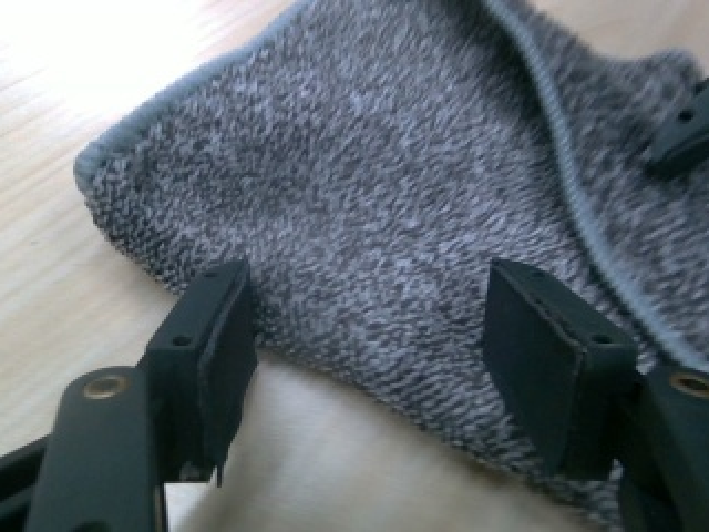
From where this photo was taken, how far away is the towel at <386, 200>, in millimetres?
108 millimetres
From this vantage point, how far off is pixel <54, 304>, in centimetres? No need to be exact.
11 centimetres
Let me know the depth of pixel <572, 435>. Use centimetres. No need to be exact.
7 centimetres
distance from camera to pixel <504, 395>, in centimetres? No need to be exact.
8 centimetres
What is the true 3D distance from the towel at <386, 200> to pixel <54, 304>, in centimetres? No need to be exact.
8 centimetres
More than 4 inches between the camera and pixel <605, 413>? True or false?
false
